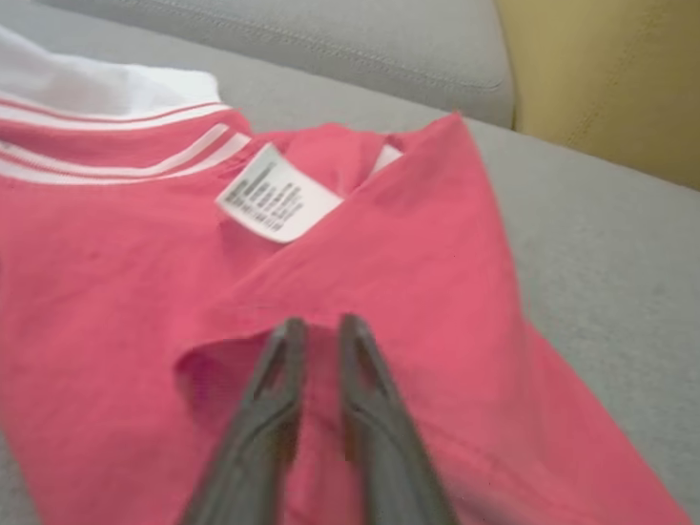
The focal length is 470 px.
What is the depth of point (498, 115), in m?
0.509
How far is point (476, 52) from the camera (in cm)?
52.0
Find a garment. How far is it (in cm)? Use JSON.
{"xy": [29, 162], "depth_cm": 17.5}
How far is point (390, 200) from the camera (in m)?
0.141
